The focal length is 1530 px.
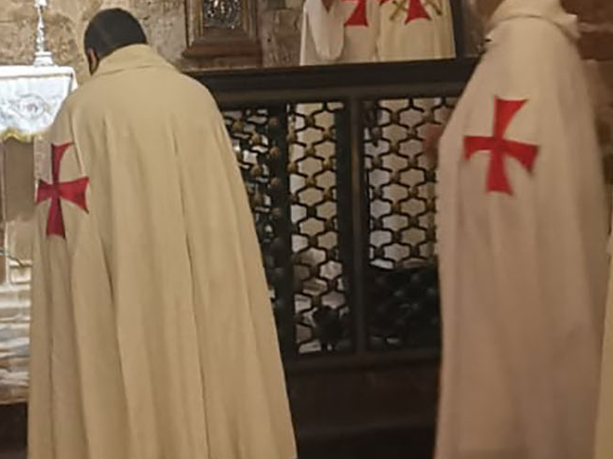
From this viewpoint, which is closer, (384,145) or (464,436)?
(464,436)

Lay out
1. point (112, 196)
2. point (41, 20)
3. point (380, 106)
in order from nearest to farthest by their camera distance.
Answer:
point (112, 196) < point (380, 106) < point (41, 20)

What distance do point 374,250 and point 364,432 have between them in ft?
2.55

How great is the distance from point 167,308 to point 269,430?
0.43 metres

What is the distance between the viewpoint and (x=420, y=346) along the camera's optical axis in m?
5.59

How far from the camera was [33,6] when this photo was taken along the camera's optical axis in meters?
10.3

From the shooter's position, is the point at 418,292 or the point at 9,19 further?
the point at 9,19

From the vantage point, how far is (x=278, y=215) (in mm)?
5331

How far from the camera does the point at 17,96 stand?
7.71 metres

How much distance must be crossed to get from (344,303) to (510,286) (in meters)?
1.48

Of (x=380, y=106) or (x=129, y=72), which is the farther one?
(x=380, y=106)

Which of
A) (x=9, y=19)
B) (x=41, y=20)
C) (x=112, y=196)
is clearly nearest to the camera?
(x=112, y=196)

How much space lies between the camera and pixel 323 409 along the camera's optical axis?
5422 millimetres

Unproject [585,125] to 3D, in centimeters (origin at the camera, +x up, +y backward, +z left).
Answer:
(27, -414, -72)

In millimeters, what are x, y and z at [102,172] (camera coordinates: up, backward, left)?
(149, -3990, 531)

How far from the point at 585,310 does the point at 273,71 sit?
1645 mm

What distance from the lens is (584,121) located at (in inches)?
163

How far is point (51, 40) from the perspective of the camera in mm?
10261

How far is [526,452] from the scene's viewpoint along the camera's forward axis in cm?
408

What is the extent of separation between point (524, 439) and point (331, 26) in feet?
9.78

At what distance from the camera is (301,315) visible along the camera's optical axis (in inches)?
225

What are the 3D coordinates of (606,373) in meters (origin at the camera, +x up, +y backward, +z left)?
(-0.30, -3.34, -0.62)

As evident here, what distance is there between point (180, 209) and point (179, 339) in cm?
34
